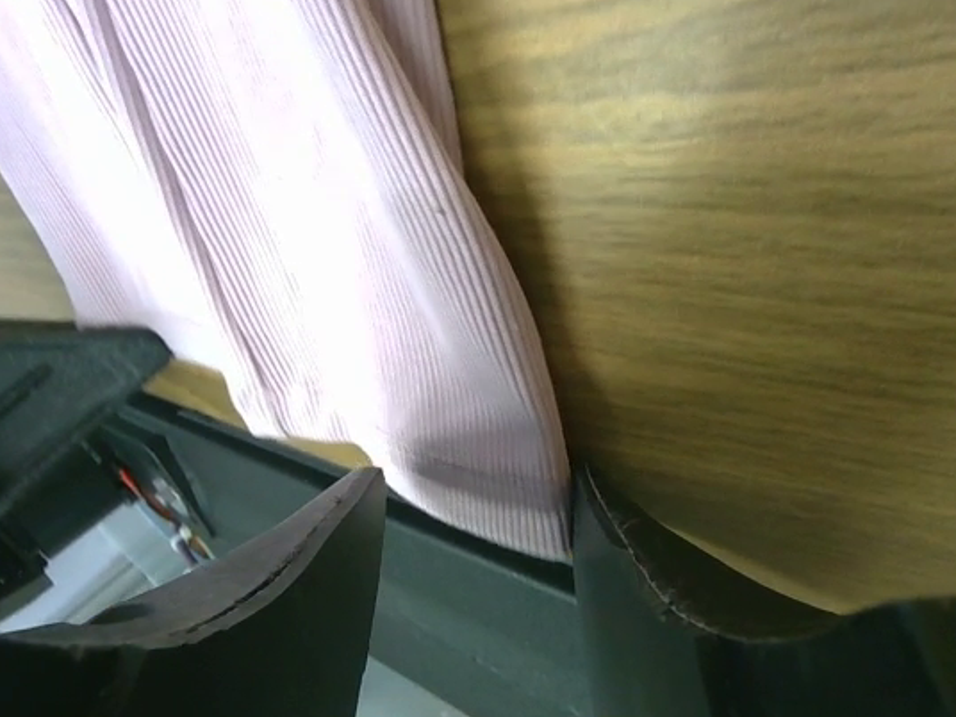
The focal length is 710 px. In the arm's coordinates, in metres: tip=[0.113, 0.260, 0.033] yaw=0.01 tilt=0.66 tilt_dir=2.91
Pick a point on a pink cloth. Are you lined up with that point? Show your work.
Pink cloth: at (222, 138)
Spot straight below the gripper: (480, 479)
Error right in the image ~ -0.065 m
Error up in the image ~ 0.058 m
Image right, in the arm's axes = (cos(yaw), sin(yaw)) = (cos(0.01), sin(0.01)) = (1.000, 0.010)
Image up, in the arm's axes = (-sin(yaw), cos(yaw)) = (-0.010, 1.000)
Move = error right * image right + error up * image up = -0.065 * (1.000, 0.010) + 0.058 * (-0.010, 1.000) = (-0.066, 0.057) m
Target = tip + move = (0.113, 0.260) + (-0.066, 0.057) = (0.047, 0.317) m
Length of the move = sqrt((-0.066)**2 + 0.057**2) = 0.087 m
Lined up (within 0.02 m)? 0.087 >= 0.02, so no
